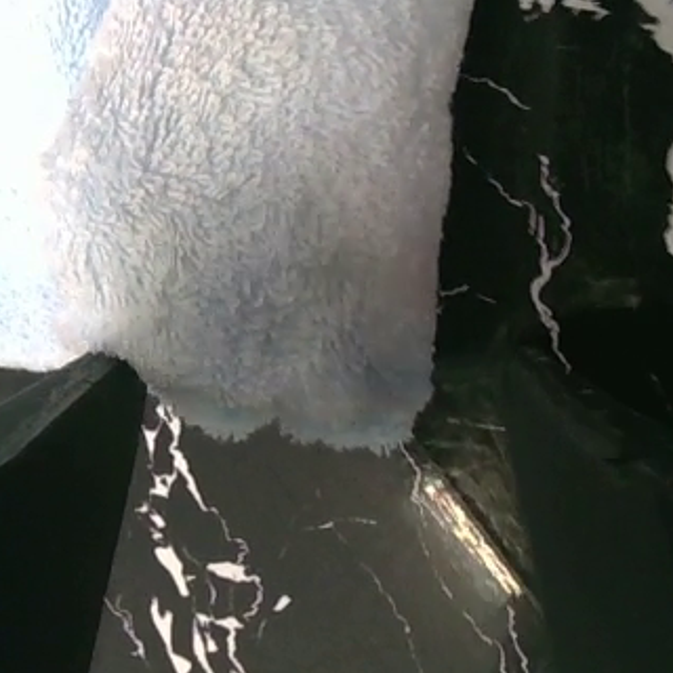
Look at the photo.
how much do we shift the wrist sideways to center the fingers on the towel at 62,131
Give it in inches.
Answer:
left by 1.8
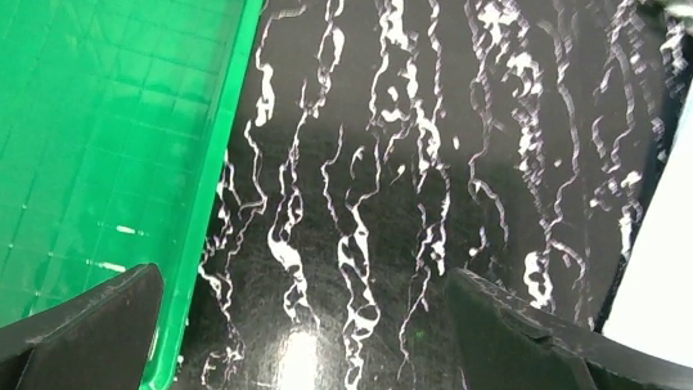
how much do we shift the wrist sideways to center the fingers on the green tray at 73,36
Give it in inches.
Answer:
left by 7.0
